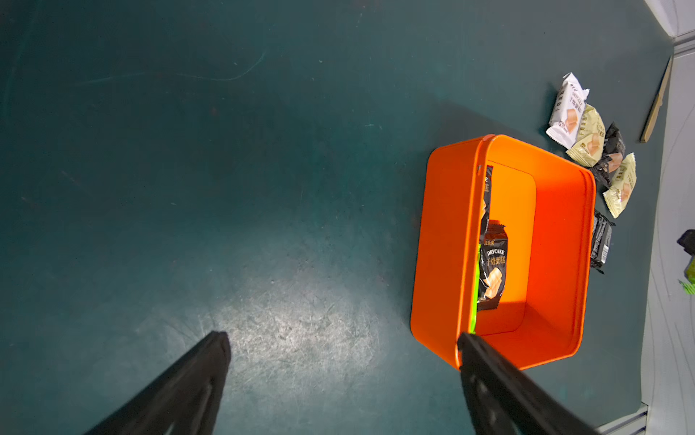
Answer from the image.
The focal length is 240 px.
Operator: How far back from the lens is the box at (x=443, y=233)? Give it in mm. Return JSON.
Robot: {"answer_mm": 203}
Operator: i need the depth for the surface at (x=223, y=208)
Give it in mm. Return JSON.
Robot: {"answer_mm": 160}
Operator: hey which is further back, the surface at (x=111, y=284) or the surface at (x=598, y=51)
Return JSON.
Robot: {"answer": "surface at (x=598, y=51)"}
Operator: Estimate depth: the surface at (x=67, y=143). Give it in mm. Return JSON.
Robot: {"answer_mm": 128}
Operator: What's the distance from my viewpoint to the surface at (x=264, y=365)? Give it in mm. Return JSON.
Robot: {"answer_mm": 174}
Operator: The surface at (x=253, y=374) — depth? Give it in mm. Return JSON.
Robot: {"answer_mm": 171}
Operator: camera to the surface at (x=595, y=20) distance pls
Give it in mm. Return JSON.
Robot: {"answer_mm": 355}
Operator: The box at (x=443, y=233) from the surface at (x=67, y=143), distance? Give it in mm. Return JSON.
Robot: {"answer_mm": 247}
